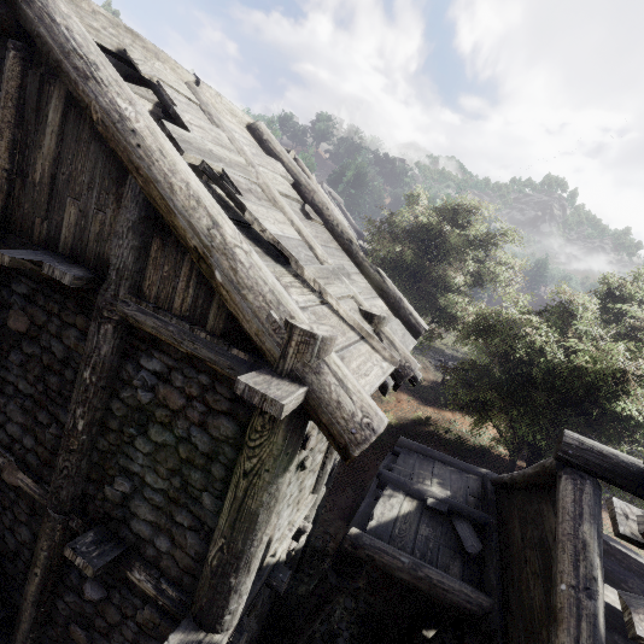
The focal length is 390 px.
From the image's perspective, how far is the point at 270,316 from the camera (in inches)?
144

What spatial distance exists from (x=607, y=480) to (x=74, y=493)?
668cm

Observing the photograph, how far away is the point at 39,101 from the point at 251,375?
4.51 m

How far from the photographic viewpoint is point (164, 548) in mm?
4432

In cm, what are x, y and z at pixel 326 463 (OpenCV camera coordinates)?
(7, 235, 639)

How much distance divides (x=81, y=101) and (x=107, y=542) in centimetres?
511

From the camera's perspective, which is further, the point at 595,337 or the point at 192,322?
the point at 595,337

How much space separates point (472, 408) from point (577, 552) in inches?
336

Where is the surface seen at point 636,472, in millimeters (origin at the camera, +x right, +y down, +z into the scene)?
(3811, 1822, 4734)

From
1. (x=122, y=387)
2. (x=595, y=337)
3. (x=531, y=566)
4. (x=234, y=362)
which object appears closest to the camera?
(x=234, y=362)

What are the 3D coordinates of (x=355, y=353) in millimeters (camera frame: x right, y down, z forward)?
(398, 385, 4661)

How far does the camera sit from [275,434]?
12.1 feet

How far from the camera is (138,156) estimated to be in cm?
407

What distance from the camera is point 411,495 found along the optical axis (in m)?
8.19

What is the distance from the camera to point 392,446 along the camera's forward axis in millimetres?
15353

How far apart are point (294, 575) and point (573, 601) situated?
7.58 meters

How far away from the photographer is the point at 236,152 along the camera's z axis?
6.52 m

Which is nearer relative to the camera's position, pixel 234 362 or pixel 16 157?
pixel 234 362

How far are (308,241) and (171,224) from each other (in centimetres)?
266

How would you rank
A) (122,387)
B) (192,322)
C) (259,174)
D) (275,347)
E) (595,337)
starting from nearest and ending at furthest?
1. (275,347)
2. (192,322)
3. (122,387)
4. (259,174)
5. (595,337)

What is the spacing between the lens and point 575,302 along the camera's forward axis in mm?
11887

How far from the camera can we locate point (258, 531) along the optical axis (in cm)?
389

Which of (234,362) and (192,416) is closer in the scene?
(234,362)
